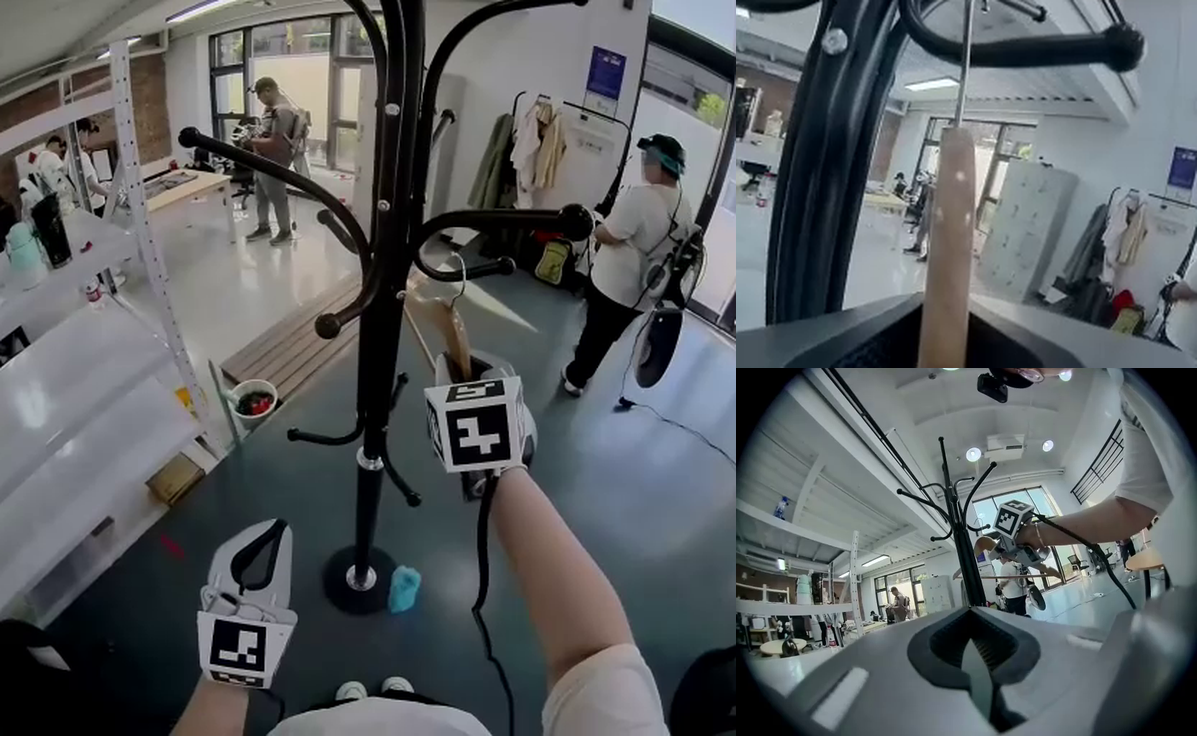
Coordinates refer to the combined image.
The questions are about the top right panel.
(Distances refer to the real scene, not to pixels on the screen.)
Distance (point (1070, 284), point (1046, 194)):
1.14 m
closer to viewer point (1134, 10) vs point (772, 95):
point (1134, 10)
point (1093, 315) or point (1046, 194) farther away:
point (1046, 194)
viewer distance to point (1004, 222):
3.40 m
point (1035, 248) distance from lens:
3.06 m
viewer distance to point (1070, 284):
2.88 m
